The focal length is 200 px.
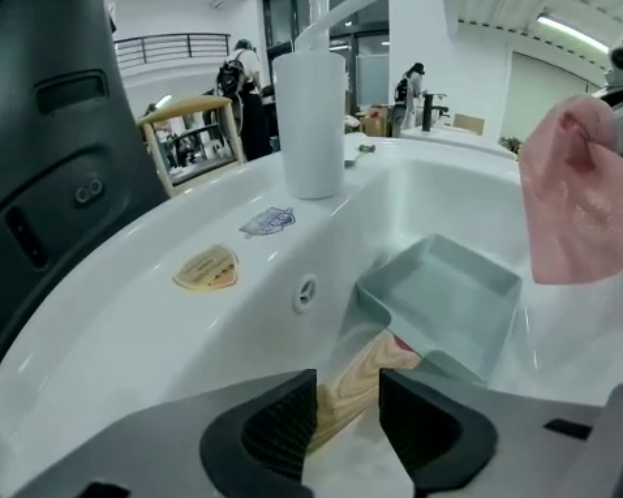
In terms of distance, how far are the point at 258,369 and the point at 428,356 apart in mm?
132

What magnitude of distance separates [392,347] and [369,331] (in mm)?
64

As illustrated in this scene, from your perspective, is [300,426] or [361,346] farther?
[361,346]

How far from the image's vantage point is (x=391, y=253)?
30.0 centimetres

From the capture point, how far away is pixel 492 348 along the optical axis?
141mm

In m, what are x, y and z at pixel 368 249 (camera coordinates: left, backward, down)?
(-0.065, -0.222, 0.000)

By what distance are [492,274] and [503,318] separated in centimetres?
7.5

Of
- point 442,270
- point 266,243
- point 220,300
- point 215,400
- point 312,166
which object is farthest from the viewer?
point 442,270

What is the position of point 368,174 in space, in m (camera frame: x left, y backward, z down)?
(-0.064, -0.221, -0.090)

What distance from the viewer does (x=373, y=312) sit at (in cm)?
19.2

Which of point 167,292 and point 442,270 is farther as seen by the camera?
point 442,270

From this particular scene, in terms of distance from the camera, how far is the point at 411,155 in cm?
29.3

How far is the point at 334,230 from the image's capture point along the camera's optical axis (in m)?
0.156

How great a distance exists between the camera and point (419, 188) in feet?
0.964

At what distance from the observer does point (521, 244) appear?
20.6cm

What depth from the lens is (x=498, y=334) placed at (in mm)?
148

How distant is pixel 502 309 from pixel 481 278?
58 millimetres
